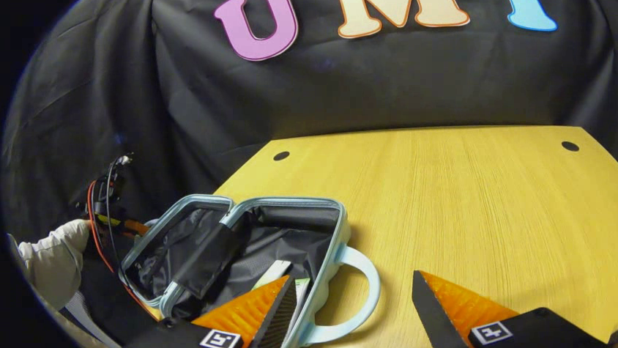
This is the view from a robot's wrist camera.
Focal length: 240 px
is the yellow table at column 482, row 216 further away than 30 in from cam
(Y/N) N
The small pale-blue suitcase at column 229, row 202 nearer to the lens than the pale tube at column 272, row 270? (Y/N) N
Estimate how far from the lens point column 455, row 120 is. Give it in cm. 58.4
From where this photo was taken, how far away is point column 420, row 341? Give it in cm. 19.5
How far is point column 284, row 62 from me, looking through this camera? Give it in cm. 63.6
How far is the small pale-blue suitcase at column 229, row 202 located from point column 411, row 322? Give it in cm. 42.4
